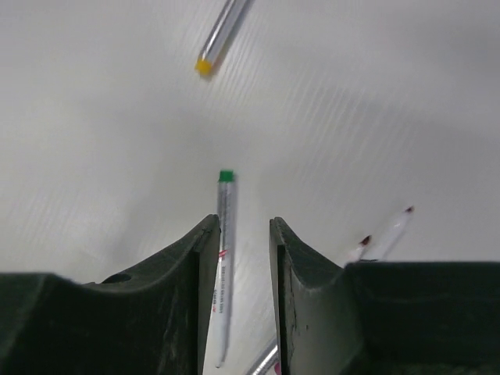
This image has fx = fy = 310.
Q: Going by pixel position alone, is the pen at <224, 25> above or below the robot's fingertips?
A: In the image, the pen at <224, 25> is above the robot's fingertips.
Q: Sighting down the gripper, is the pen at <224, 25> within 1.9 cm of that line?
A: No
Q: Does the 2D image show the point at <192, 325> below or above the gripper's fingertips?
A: In the 2D image, the point at <192, 325> is below the gripper's fingertips.
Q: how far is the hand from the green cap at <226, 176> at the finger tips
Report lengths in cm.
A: approx 5.7 cm
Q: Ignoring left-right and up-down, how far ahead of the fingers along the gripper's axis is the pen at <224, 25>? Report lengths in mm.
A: About 122 mm along the axis.
